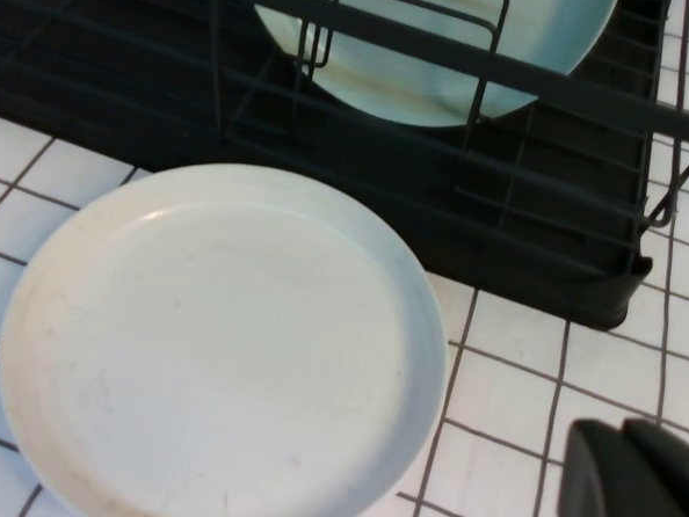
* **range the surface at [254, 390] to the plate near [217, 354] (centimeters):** 2.4
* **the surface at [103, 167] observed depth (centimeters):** 35.9
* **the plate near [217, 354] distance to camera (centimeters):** 31.0
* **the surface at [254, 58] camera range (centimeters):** 40.7
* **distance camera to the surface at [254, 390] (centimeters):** 30.3
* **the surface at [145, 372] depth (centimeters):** 29.9
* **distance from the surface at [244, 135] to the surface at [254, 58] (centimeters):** 6.0
